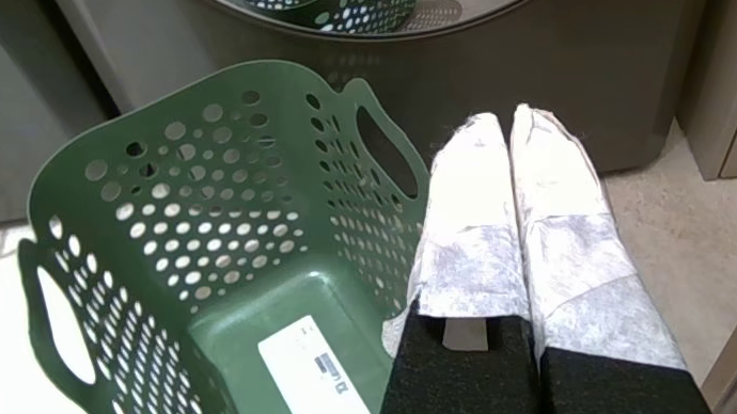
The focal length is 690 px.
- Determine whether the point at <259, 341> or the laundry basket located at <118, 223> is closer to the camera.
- the laundry basket located at <118, 223>
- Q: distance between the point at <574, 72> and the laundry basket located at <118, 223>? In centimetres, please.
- roughly 47.9 centimetres
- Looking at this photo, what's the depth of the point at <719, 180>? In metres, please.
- roughly 0.840 metres
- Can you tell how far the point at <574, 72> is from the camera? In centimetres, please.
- roughly 71.5 centimetres
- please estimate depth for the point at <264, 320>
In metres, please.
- roughly 0.824 metres
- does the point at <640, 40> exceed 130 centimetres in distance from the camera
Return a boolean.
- false
